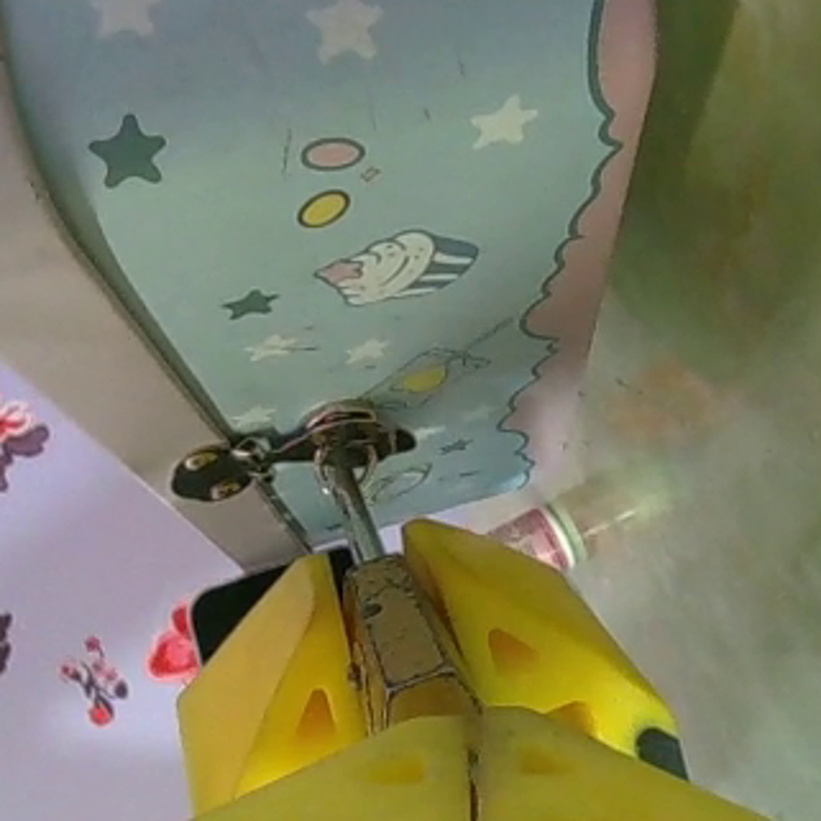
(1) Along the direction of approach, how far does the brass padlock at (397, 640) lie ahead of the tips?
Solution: Around 1.5 cm to go.
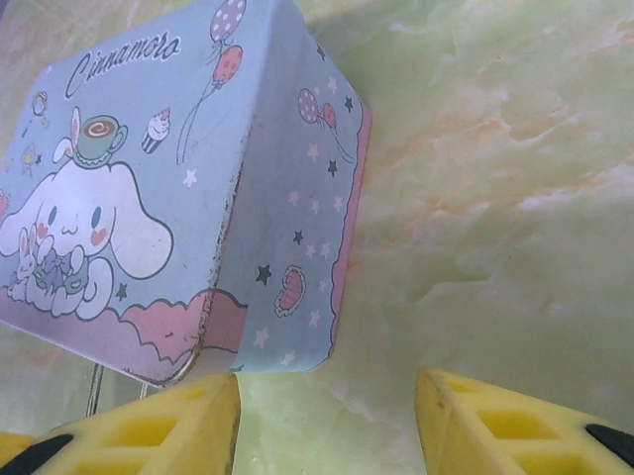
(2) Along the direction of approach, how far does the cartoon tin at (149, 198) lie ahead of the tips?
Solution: Around 4.8 cm to go.
